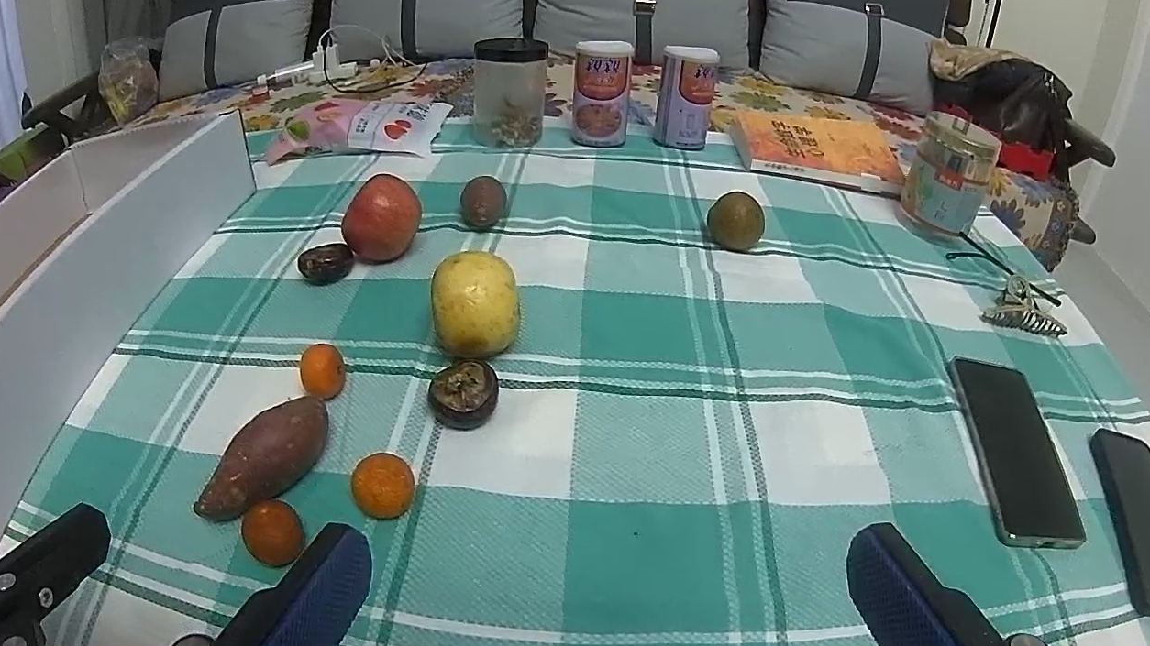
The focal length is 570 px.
**Question:** The small round brown fruit at (736, 220) is not as close as the sweet potato to which side edge of the photo, left or right?
**Answer:** Left

**Question:** With y measured upward from the image's bottom edge, is the y of the sweet potato greater than the y of the small round brown fruit at (736, 220)?
**Answer:** No

**Question:** Which direction, left or right, in the image should the small round brown fruit at (736, 220) be carried to place it onto the yellow fruit at (471, 294)?
**Answer:** Left

**Question:** Suppose two grippers wait at opposite side edges of the image. Which one, right or left, has the longer reach to the sweet potato?
**Answer:** Right

**Question:** First claim: the red fruit at (380, 224) is closer to the camera than the sweet potato. Second claim: the sweet potato is closer to the camera than the red fruit at (380, 224). Which should be rejected, the second claim or the first claim?
**Answer:** The first claim

